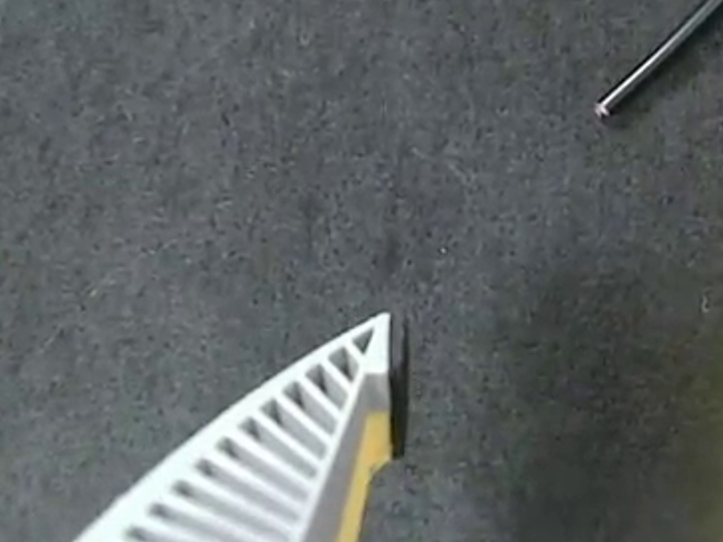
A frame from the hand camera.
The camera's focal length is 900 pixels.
Prompt: Which of the spot at pixel [269, 475] and the spot at pixel [658, 329] is at the greater distance from the camera?
Response: the spot at pixel [658, 329]

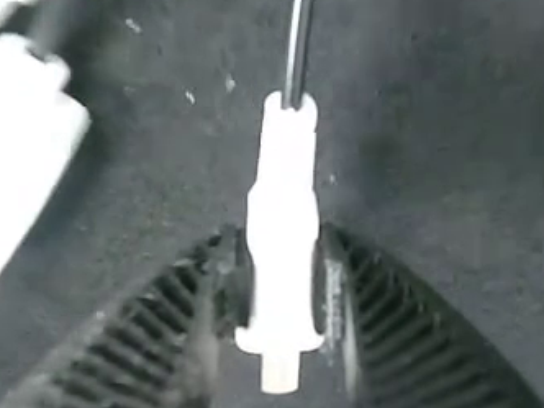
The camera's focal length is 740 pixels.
Prompt: Which of the spot at pixel [185, 199] and the spot at pixel [462, 367] is at the greater distance from the camera?
Response: the spot at pixel [185, 199]

